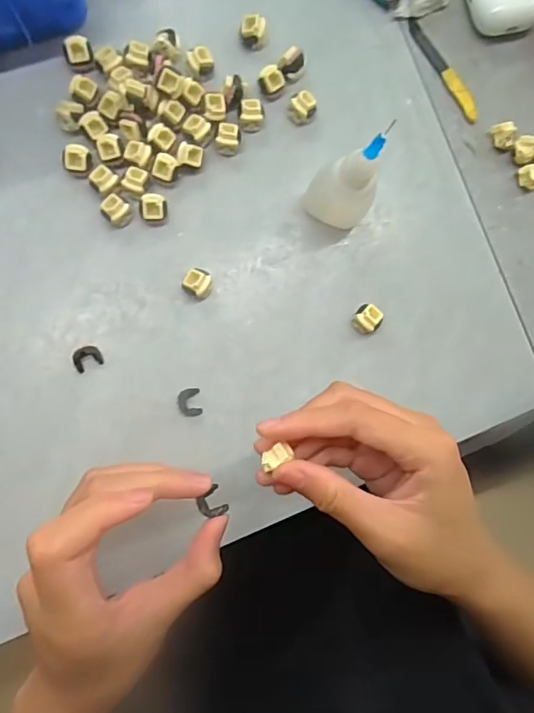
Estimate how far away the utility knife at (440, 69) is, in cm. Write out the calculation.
Edge pixels: (410, 18), (476, 120)
True span across the line of sight ≈ 7.9 cm
Span in the image = √((476 - 410)² + (120 - 18)²) = 121 px
Focal length ≈ 500 px
Distance from the camera = focal length × true span / span in the image = 500 × 7.9 / 121 = 32.6 cm
